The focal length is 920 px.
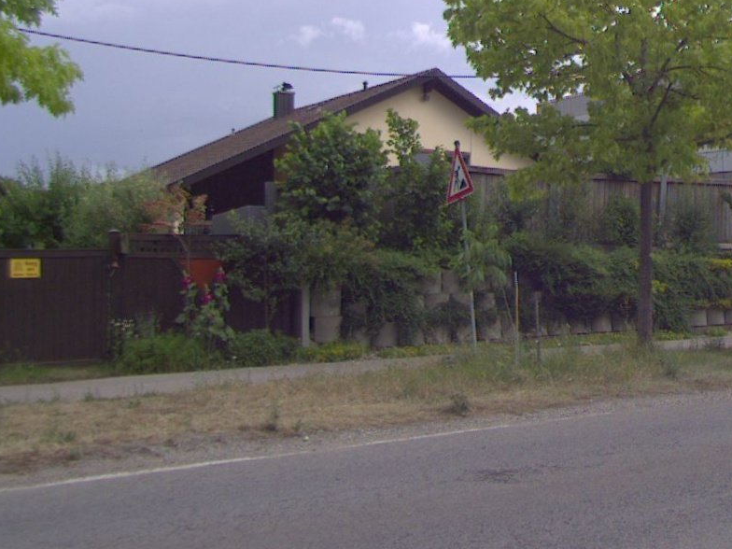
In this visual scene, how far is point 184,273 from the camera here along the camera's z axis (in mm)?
14187

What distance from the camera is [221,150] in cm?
3388

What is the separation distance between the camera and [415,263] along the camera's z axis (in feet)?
53.1

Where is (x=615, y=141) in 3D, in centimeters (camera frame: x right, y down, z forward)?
(339, -174, 1214)

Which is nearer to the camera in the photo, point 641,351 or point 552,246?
point 641,351

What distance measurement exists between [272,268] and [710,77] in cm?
719

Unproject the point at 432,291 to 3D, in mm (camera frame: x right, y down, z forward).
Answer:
(1186, 299, 16227)

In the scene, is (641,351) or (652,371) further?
(641,351)

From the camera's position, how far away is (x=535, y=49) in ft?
40.8

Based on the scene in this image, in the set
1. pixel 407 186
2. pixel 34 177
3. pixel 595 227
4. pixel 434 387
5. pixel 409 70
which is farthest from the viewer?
pixel 409 70

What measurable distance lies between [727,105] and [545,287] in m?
7.12

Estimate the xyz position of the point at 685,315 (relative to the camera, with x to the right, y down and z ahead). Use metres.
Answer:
(6.46, 0.83, 17.94)

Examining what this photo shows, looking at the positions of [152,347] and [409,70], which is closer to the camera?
[152,347]

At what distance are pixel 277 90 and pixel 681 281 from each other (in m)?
29.7

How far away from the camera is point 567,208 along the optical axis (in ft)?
59.1

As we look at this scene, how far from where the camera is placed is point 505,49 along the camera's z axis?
11.6 metres

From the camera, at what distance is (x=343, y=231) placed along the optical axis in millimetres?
15199

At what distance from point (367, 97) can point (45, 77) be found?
2509 cm

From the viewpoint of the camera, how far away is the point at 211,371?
13238mm

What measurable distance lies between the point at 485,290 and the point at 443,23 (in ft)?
17.8

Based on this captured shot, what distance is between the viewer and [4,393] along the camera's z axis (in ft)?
38.0

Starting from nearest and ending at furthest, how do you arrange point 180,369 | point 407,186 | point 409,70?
1. point 180,369
2. point 407,186
3. point 409,70

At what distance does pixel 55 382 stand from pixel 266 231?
3.52 m
